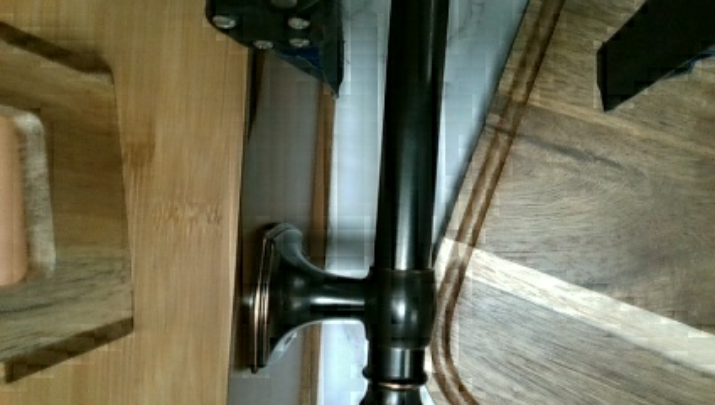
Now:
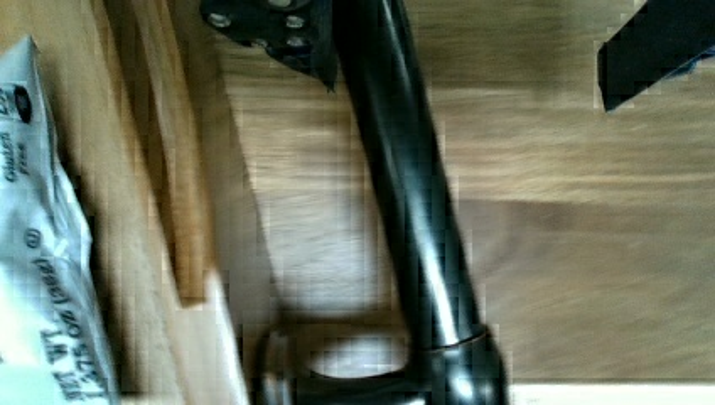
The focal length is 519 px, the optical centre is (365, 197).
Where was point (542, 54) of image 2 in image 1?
out of view
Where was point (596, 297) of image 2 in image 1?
out of view
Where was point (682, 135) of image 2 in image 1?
out of view
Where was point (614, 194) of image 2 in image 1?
out of view
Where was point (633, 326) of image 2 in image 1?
out of view
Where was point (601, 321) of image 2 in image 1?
out of view
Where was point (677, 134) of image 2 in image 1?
out of view
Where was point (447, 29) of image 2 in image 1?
out of view
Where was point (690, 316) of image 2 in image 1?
out of view
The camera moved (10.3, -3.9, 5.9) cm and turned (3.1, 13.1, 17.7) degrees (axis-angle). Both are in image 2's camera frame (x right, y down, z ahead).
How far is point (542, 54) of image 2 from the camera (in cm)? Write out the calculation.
Same point in image 1: out of view, so can't triangulate
Depth by eye ≈ 21.9 cm
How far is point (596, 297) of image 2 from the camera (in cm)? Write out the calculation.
Same point in image 1: out of view, so can't triangulate
Depth by eye ≈ 21.7 cm
